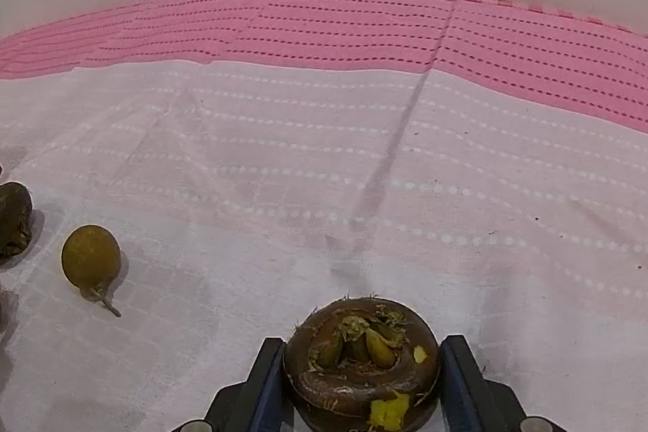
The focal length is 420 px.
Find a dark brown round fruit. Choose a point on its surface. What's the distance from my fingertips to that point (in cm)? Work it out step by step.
Where the fingertips would meet: at (360, 353), depth ≈ 12.9 cm
Dark brown round fruit: at (362, 369), depth ≈ 10.5 cm
Forward = object depth - fingertip depth = 10.5 - 12.9 = -2.4 cm
Right of the fingertips ≈ 0.0 cm
Down from the fingertips ≈ -0.3 cm
Straight-line distance = sqrt(forward^2 + right^2 + down^2) = sqrt((-2.4)^2 + 0.0^2 + (-0.3)^2) = 2.4 cm
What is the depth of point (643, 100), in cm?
22.4
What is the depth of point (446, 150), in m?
0.198
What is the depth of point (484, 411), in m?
0.083
